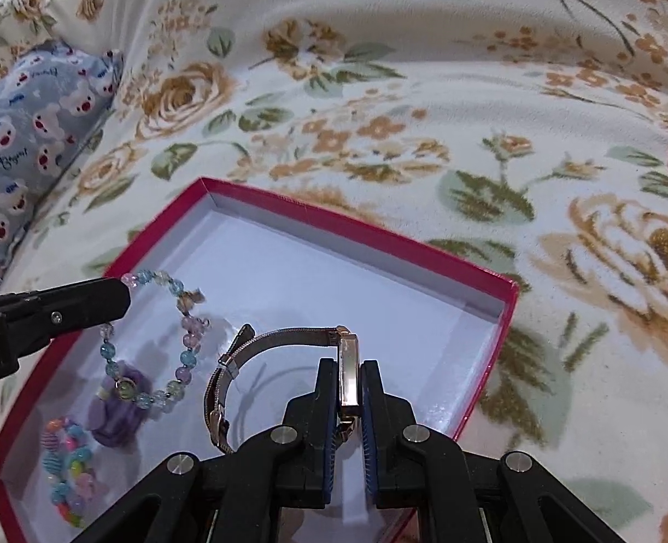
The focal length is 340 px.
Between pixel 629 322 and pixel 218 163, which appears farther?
pixel 218 163

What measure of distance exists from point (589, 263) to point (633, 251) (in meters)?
0.037

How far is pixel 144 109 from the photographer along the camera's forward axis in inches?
16.53

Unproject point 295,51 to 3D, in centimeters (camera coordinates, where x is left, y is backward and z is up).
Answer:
(4.8, -34.2, 26.6)

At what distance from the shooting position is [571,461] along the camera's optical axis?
9.5cm

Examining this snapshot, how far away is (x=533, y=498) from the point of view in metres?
0.049

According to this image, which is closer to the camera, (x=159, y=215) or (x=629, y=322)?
(x=629, y=322)

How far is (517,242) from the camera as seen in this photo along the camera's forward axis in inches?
6.50

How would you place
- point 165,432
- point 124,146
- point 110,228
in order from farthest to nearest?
point 124,146 → point 110,228 → point 165,432

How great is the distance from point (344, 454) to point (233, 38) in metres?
0.454

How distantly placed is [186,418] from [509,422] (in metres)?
0.150

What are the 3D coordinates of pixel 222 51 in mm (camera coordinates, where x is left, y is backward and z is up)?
(148, -356, 290)

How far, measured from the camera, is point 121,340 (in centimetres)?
18.0

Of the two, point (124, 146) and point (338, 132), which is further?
point (124, 146)

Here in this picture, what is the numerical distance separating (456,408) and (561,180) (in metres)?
0.164

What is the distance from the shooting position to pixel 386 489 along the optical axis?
0.207ft

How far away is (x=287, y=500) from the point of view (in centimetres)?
6.4

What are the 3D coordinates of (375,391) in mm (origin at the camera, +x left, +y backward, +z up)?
(-12, -98, -36)

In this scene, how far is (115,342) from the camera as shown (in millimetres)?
180

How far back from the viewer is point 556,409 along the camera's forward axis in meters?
0.112

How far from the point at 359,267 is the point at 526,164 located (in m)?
0.139

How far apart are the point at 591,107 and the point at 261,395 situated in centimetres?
34.3

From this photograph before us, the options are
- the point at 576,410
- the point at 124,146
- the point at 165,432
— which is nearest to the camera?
the point at 576,410
